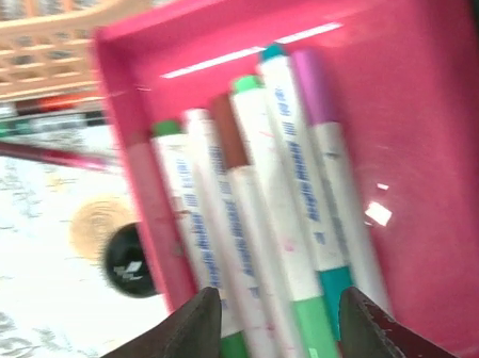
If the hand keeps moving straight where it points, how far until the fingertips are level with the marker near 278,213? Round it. around 5 cm
